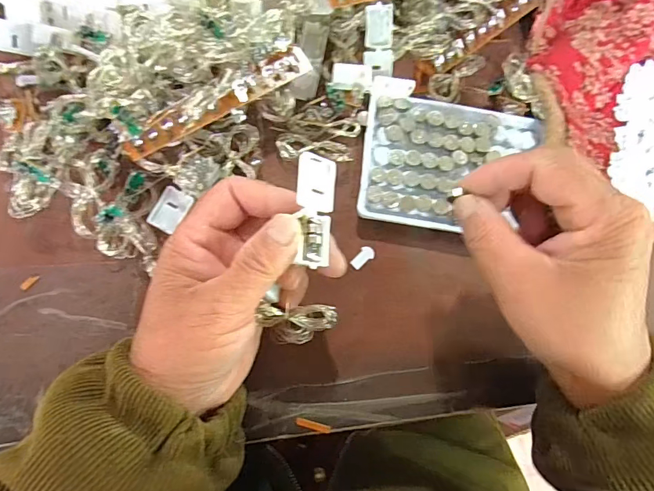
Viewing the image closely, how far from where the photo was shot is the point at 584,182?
0.18 meters

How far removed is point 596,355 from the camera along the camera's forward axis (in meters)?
0.18

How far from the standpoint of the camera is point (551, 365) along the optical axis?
198 mm

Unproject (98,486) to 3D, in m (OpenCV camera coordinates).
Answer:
(-0.094, 0.099, 0.166)

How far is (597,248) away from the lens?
7.12 inches

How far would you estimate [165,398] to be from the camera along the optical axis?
0.594 feet

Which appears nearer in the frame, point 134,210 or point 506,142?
point 134,210

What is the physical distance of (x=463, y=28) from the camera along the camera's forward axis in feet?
1.03

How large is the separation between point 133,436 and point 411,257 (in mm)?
192

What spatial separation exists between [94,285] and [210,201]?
0.11 metres

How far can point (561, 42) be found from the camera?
0.32 meters

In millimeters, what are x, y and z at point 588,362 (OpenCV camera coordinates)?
(116, 52, 186)

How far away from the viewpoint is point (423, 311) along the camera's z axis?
279 mm

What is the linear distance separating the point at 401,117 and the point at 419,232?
0.08m

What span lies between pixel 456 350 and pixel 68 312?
24.8 centimetres

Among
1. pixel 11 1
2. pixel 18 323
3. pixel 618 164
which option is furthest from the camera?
pixel 618 164

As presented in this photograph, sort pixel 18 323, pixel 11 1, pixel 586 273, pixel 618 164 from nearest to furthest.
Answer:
1. pixel 586 273
2. pixel 18 323
3. pixel 11 1
4. pixel 618 164

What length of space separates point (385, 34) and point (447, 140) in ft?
0.28

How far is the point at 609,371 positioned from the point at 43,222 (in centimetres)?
32.2

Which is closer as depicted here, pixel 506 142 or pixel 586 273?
pixel 586 273

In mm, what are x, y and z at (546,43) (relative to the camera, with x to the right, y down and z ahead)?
(165, -151, 323)

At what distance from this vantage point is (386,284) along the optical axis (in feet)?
0.92

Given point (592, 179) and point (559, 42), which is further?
point (559, 42)
